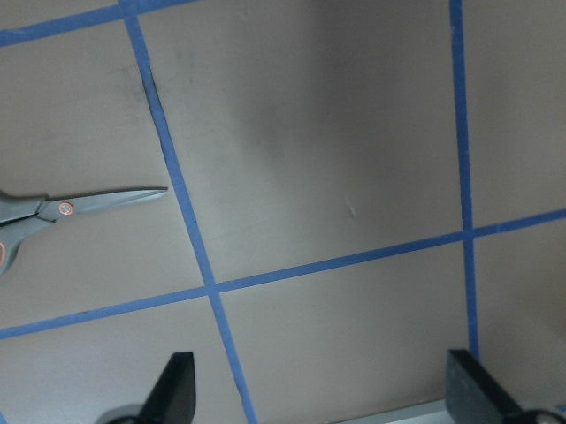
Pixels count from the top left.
How big is the depth gap between the point at column 523, row 238 and the point at column 486, row 14, in centimeters? Digits only.
6.8
How big is the depth gap between the point at column 489, row 357 and the point at column 504, row 191, in centimeters? Digits only.
6.2
How big is the depth gap between the point at column 125, row 336 and the point at column 10, row 78, in centimeters? Digits only.
8.0
